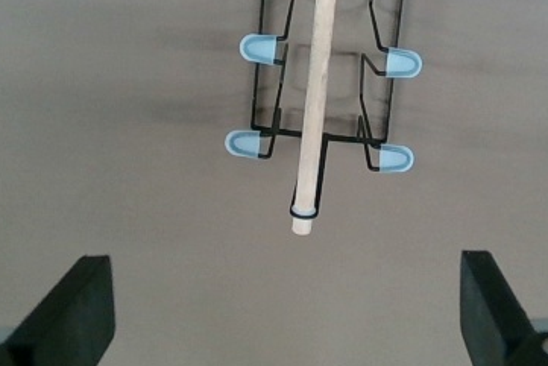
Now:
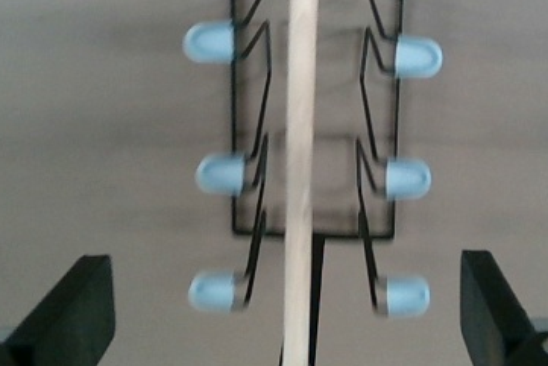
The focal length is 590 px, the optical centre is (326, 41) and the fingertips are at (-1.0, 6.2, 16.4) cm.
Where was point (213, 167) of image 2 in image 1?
[252, 43]
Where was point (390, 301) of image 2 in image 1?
[382, 157]
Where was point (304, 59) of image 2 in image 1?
out of view
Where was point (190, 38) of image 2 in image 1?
out of view
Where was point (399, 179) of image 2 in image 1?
[397, 62]
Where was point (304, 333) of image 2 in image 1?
[313, 176]
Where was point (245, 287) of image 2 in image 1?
[267, 145]
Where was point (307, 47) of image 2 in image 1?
out of view
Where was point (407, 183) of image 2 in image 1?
[403, 65]
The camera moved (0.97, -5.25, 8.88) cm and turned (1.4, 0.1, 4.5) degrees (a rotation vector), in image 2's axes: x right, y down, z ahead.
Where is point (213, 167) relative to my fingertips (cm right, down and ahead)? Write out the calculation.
In image 1: (252, 43)
Lens distortion: small
Without the rotation = (252, 43) rotated by (-1.4, -0.1, -4.5) degrees = (252, 63)
Shift in y = 63 - 167 = -104 px
Pixels from centre = 63 - 41 = 22 px
Depth = (focal length * move down - pixels from centre * move ahead) / shift = (590 * (-5.25) - 22 * 8.88) / (-104) = (-3097.5 - 195.36) / (-104) = -3292.86 / (-104) = 31.7 cm
Right of the camera = (x - centre x) * depth / focal length = (213 - 326) * 31.7 / 590 = -6.1 cm
Down from the camera = (y - centre y) * depth / focal length = (167 - 41) * 31.7 / 590 = 6.8 cm
Offset = (right, down, depth) - fingertips = (-6.1, 6.8, 31.7) - (-1.0, 6.2, 16.4) = (-5.1, 0.6, 15.3) cm
If I closed now, would that point be between the fingertips? no
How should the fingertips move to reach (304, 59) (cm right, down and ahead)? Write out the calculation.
In image 1: out of view, so can't triangulate
Depth by eye ~ 27.2 cm
Right of the camera = (x - centre x) * depth / focal length = (304 - 326) * 27.2 / 590 = -1.0 cm
Down from the camera = (y - centre y) * depth / focal length = (59 - 41) * 27.2 / 590 = 0.8 cm
Offset = (right, down, depth) - fingertips = (-1.0, 0.8, 27.2) - (-1.0, 6.2, 16.4) = (0.0, -5.4, 10.8) cm
If I closed now, would that point be between the fingertips? no
